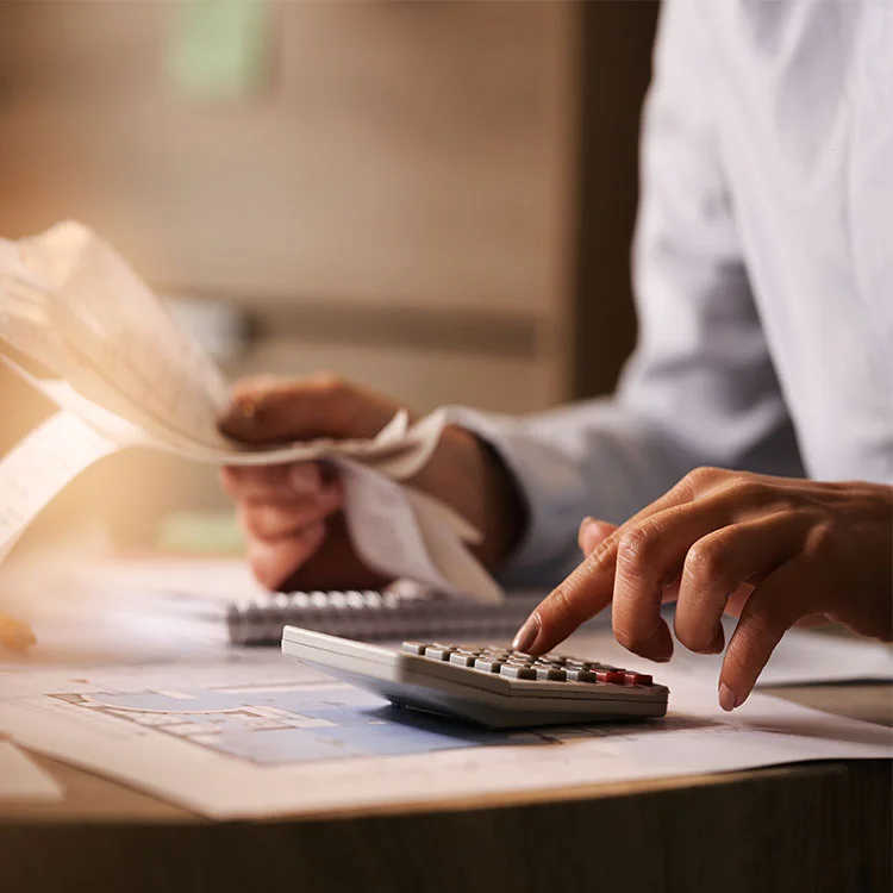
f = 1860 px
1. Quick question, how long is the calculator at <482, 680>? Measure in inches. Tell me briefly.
Approximately 5.5 inches.
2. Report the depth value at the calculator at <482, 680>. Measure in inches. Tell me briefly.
25.9 inches or so.
